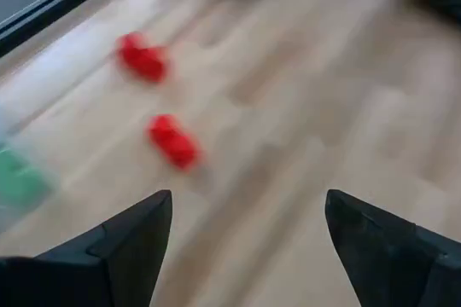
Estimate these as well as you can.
Measured from the fingertips in the gripper frame, the studded red block seen at 142,58 lies 113 mm to the left, 53 mm up and 256 mm forward.
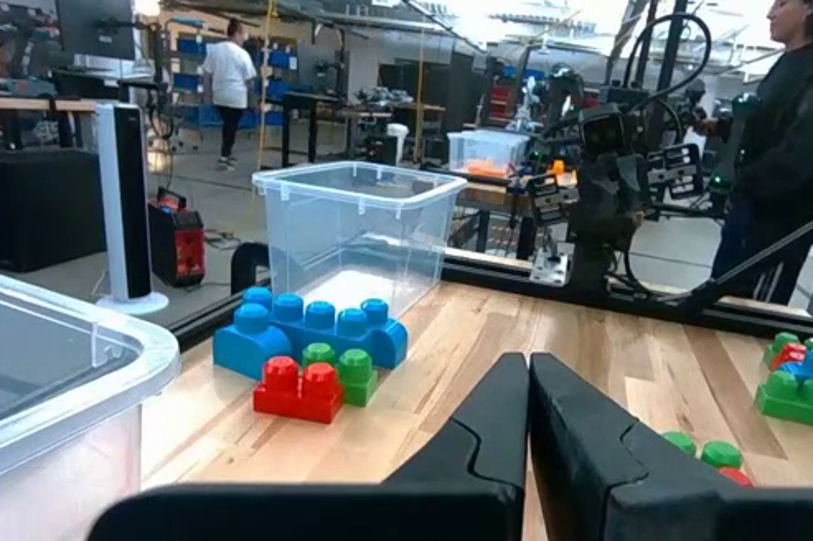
Measured from the fingertips in the gripper frame, the red block seen at 289,396 lies 159 mm to the left, 165 mm down and 261 mm forward.
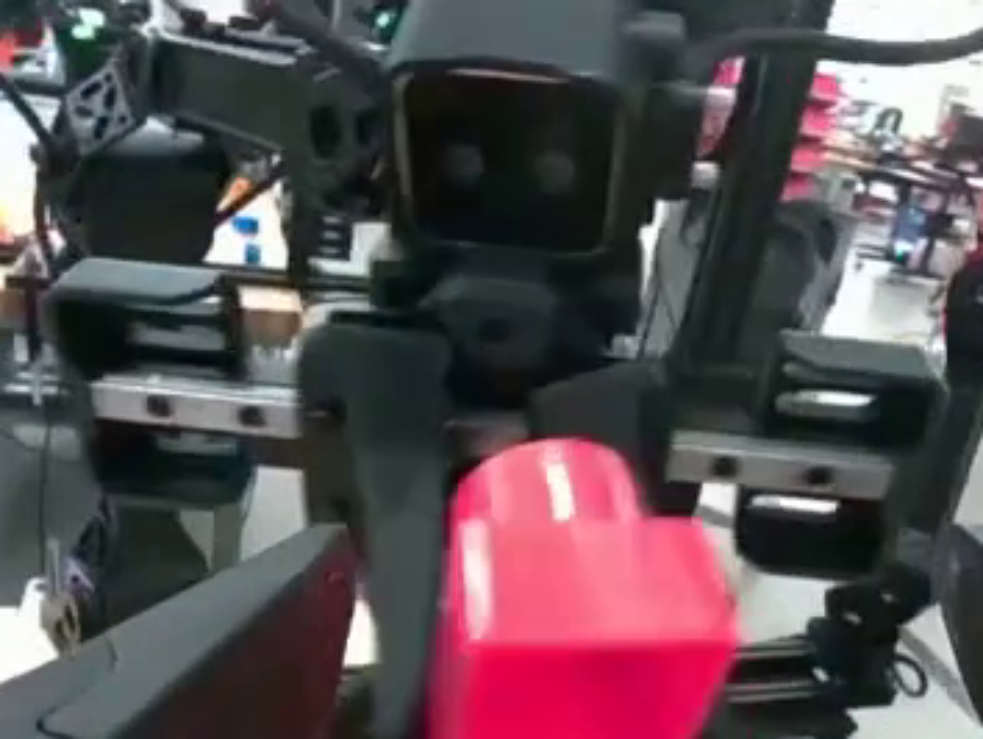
Measured from the fingertips in the gripper frame, the red block seen at 584,615 lies 9 mm to the left, 1 mm down and 9 mm back.
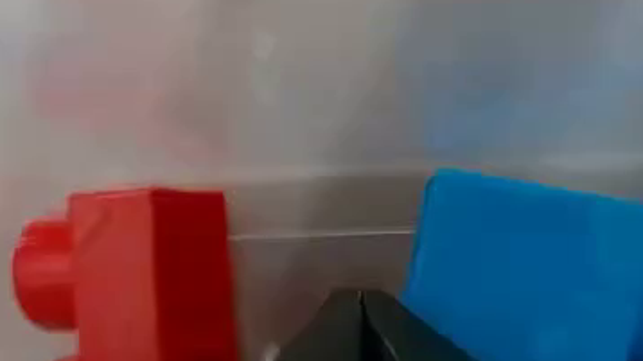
Measured from the fingertips in the gripper frame, the red block lies 44 mm to the left, 10 mm up and 2 mm back.
